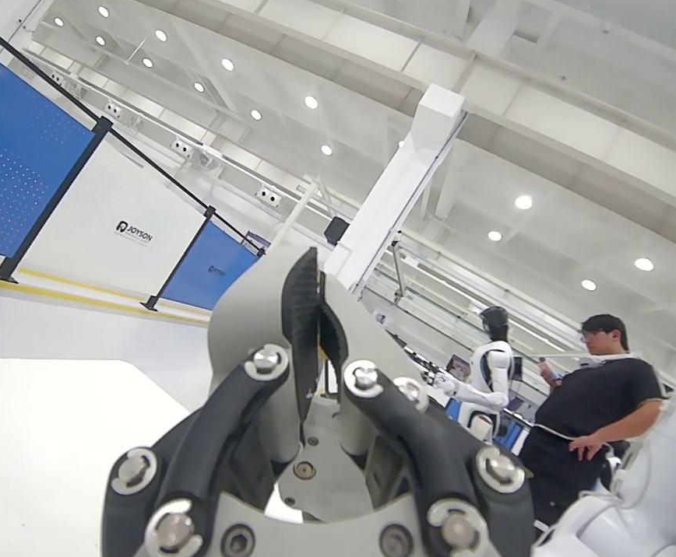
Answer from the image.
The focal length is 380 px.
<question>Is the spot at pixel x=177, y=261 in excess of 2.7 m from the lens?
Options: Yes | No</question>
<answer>Yes</answer>
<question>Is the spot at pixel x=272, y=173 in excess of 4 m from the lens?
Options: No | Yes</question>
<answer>Yes</answer>
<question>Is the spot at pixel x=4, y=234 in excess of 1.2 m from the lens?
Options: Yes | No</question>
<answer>Yes</answer>
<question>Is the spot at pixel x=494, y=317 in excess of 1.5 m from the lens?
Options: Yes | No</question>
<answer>Yes</answer>
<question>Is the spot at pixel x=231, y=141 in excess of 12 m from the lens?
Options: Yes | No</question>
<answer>No</answer>
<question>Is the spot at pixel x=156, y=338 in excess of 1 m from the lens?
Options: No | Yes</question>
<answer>Yes</answer>
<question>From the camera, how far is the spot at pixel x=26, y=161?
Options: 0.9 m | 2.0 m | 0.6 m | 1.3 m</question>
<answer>2.0 m</answer>
